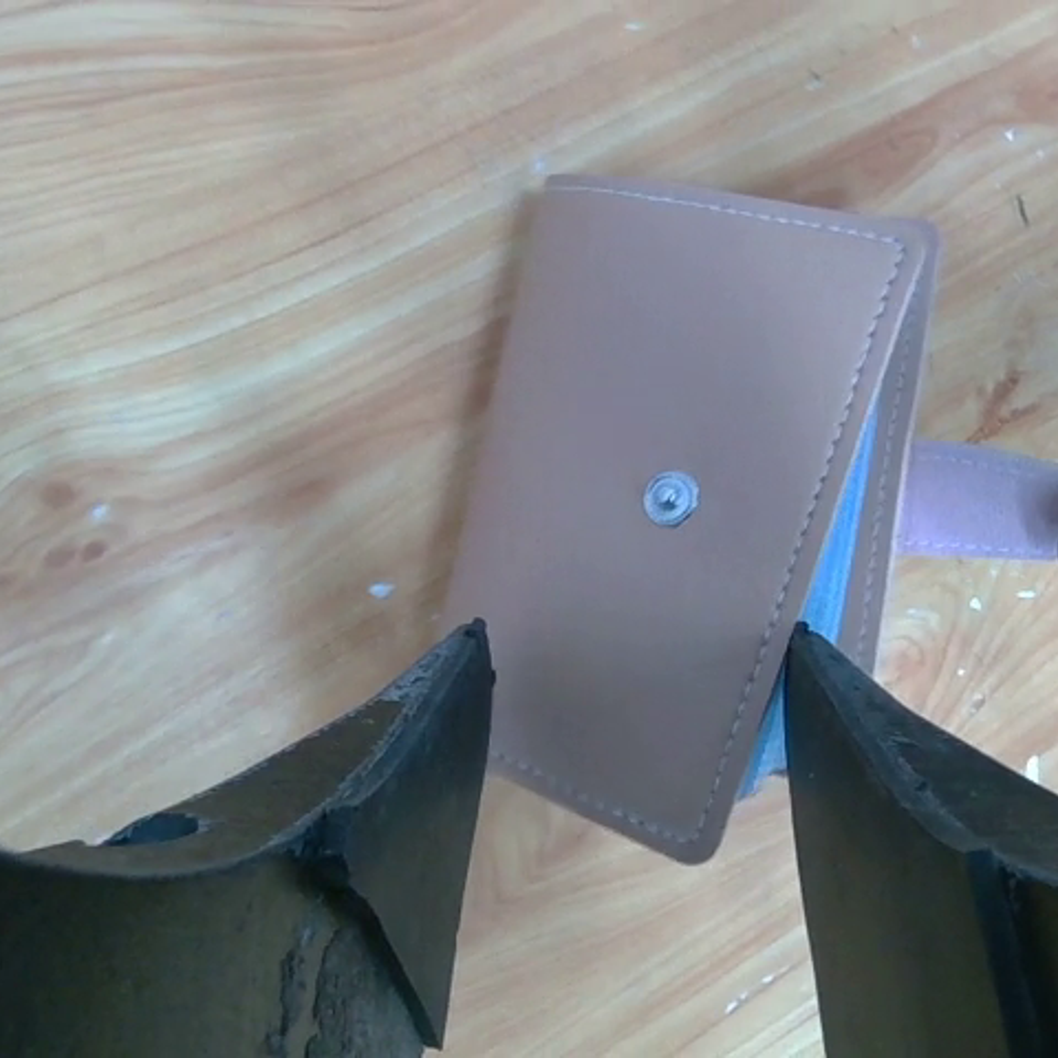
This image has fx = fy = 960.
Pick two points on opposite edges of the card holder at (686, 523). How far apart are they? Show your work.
Physical size: about 9.4 cm
Edges: (520, 278), (862, 664)
Apparent size = sqrt((862 - 520)^2 + (664 - 278)^2) = 516 px
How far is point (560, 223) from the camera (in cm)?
17.4
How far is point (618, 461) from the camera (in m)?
0.159
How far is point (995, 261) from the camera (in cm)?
21.8
